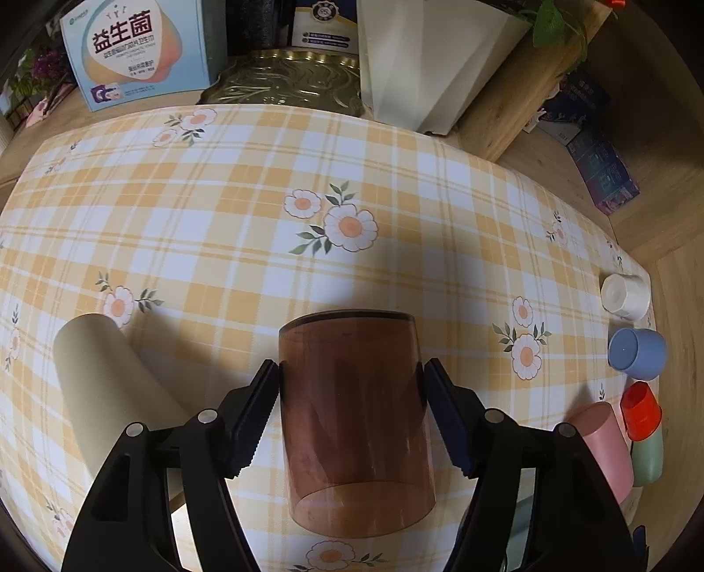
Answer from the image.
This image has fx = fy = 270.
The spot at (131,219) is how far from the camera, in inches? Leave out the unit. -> 6.1
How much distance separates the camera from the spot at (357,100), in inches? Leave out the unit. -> 11.1
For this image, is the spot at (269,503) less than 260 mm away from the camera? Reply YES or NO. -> YES.
